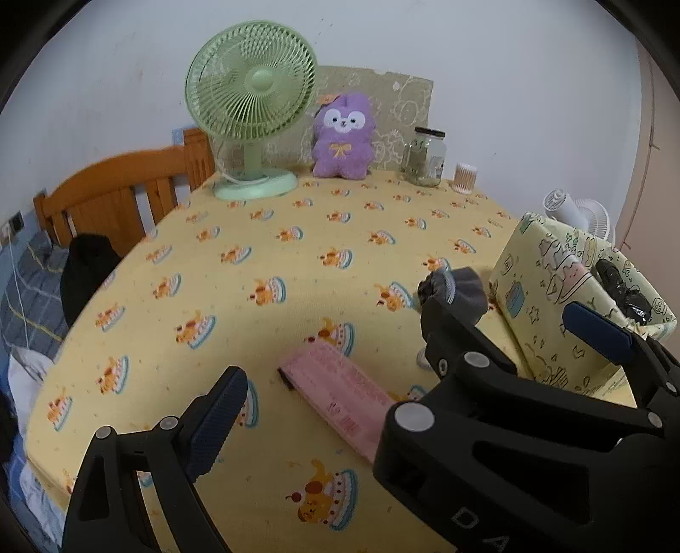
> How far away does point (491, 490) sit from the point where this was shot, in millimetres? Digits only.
32
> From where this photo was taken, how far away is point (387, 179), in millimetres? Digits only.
568
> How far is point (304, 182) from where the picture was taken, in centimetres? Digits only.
51.0
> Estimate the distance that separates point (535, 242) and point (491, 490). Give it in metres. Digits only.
0.212
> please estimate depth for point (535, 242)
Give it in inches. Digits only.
6.8
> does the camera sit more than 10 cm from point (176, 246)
yes
